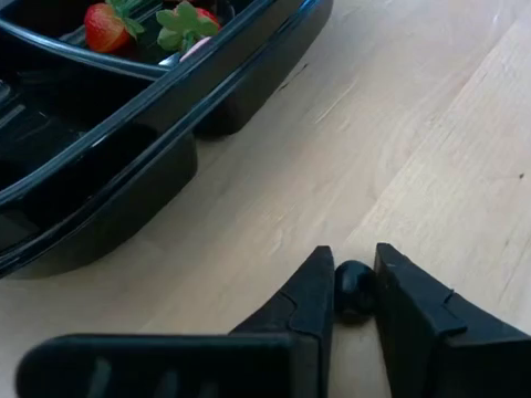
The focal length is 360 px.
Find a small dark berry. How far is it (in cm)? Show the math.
Location: (352, 292)
Edges: (353, 324), (356, 261)
Size in pixels = √((356 - 353)² + (324 - 261)²) = 63 px
Real size ≈ 1.6 cm
Distance = focal length · real size / size in pixels = 360 · 1.6 / 63 = 9.1 cm
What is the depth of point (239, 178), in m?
0.119
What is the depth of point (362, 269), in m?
0.094
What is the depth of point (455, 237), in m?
0.098
